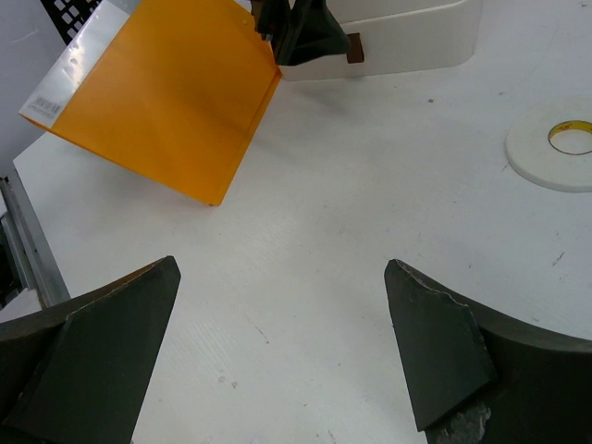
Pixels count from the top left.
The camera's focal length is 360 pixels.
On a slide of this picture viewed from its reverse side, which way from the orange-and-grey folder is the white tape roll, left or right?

left

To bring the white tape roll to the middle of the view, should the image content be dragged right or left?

left

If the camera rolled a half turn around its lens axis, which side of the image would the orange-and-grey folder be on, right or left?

right

